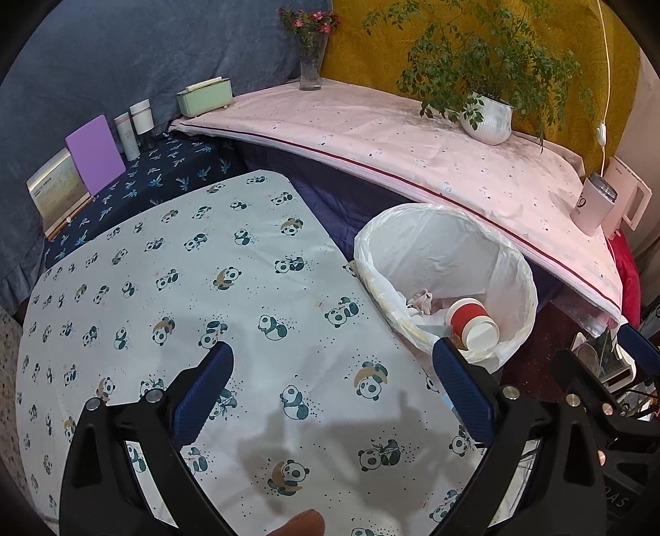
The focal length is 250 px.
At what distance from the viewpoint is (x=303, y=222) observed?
13.98 inches

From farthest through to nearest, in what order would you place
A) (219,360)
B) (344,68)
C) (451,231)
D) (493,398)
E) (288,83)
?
(288,83) > (344,68) > (451,231) > (219,360) > (493,398)

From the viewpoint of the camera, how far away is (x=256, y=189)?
417 millimetres

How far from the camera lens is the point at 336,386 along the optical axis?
209 millimetres

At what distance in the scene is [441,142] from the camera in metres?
0.515

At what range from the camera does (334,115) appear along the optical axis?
0.614 m

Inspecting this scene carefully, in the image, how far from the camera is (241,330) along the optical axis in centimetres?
24.3

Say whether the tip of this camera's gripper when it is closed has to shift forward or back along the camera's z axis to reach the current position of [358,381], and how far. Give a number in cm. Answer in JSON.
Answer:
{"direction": "forward", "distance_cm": 8.1}

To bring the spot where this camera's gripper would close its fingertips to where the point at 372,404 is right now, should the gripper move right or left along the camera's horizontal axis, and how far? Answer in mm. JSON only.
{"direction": "right", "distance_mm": 36}

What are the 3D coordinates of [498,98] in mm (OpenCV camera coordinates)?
(488, -492, 491)

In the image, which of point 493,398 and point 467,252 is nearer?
point 493,398

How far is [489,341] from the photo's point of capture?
0.924 ft

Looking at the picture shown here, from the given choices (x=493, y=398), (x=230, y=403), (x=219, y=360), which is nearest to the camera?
(x=493, y=398)

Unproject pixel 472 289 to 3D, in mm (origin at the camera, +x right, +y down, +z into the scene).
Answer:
(246, 39, 392)

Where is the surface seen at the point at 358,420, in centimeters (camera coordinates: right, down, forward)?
(2.4, 13.1, 18.8)

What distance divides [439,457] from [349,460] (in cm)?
8.0

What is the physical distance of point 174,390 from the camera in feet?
0.224

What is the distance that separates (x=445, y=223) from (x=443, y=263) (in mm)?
85

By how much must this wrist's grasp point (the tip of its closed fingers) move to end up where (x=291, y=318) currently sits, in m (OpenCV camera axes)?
(-0.040, 0.017, 0.124)

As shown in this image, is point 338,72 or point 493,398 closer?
point 493,398

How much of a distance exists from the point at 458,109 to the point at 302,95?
583mm

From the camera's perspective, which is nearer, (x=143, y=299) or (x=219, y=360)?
(x=219, y=360)

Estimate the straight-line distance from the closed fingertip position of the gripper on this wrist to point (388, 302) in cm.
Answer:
13.3

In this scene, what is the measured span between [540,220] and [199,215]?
22.73 inches

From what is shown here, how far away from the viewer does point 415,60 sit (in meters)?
0.495

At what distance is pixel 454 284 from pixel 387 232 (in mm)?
181

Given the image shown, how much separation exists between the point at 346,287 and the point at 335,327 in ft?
0.168
